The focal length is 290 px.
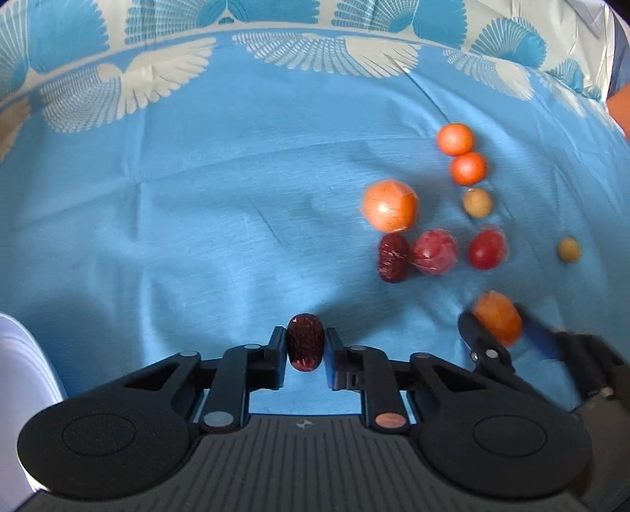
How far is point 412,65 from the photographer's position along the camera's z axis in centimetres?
31.4

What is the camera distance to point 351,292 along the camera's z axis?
179mm

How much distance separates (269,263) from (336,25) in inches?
15.41

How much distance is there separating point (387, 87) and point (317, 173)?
16.6 cm

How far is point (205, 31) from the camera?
28.6 cm

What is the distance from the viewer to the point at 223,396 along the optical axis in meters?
0.070

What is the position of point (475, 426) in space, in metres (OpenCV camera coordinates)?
(0.039, 0.038, 0.052)

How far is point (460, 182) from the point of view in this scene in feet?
0.737

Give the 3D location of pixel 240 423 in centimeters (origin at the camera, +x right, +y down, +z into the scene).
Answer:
(-1.5, 3.7, 5.9)

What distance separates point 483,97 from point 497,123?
0.065 metres

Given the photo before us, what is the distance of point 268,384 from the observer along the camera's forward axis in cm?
10.0

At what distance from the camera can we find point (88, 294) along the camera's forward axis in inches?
6.44

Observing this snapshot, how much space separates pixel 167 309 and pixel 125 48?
1.211ft

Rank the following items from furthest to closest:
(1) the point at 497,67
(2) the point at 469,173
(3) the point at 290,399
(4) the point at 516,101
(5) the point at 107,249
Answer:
(1) the point at 497,67 > (4) the point at 516,101 > (2) the point at 469,173 > (5) the point at 107,249 > (3) the point at 290,399

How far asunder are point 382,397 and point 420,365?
0.085 ft

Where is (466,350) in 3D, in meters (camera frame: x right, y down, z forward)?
(0.105, 0.057, 0.167)

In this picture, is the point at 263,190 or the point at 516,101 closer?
the point at 263,190

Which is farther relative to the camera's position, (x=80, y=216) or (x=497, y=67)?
(x=497, y=67)

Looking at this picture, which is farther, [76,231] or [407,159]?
[407,159]

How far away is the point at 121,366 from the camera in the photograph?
14.7 cm

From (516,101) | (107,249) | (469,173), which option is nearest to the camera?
(107,249)

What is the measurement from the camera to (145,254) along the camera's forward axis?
0.589 feet

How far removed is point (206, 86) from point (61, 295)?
24.6 cm
